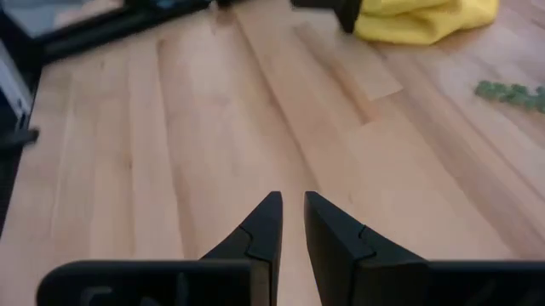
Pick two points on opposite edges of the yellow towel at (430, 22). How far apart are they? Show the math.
True span ≈ 16.3 cm
Opposite edges: (356, 22), (490, 22)
Apparent span = 490 - 356 = 134 px
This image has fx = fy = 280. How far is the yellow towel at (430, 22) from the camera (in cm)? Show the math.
Depth = focal length · true span / apparent span = 280 · 16.3 / 134 = 34.1 cm
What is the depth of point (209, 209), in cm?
27.0
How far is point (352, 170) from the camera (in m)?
0.27
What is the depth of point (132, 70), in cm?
42.5
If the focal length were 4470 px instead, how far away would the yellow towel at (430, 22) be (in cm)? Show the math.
Depth = focal length · true span / apparent span = 4470 · 16.3 / 134 = 543.7 cm
